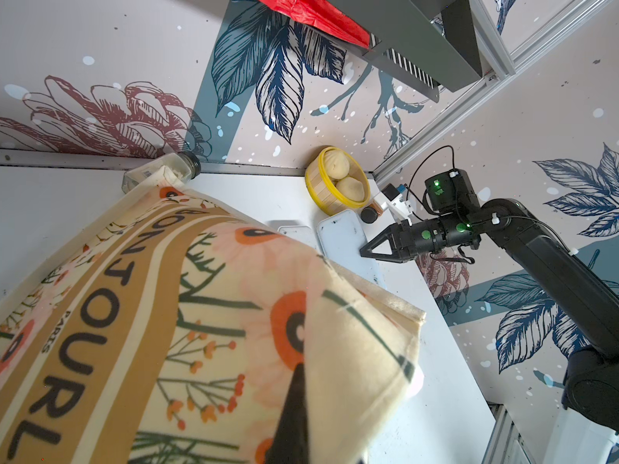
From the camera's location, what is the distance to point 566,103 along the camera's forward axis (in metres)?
0.574

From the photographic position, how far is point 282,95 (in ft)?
1.521

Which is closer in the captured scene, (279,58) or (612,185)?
(279,58)

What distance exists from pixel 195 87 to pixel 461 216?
48.2 centimetres

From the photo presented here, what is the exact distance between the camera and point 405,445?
483 millimetres

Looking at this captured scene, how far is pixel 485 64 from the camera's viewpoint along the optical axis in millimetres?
607

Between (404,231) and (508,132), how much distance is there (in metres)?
0.446

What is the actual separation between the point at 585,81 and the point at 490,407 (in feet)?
2.627

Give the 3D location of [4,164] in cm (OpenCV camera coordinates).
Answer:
(-37.4, -7.8, 31.8)

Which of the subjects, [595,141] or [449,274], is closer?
[595,141]

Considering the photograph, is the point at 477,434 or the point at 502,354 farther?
the point at 502,354

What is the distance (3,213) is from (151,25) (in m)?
0.257

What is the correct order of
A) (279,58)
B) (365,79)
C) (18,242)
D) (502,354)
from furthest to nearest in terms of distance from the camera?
(502,354)
(365,79)
(279,58)
(18,242)

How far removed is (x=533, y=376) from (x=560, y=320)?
16.3 centimetres

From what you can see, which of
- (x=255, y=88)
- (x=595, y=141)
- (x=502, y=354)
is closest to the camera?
(x=255, y=88)

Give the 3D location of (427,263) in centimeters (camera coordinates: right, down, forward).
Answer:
(38.3, 9.4, 84.8)

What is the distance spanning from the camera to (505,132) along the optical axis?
0.661 metres

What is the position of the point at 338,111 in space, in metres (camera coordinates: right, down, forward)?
(0.063, -0.248, 0.565)

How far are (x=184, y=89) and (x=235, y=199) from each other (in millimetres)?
181

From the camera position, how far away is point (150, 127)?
40.0cm

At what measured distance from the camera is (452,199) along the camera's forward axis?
1.566ft

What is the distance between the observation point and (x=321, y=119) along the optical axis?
0.567 metres

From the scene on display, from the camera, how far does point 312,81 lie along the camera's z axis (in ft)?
1.521
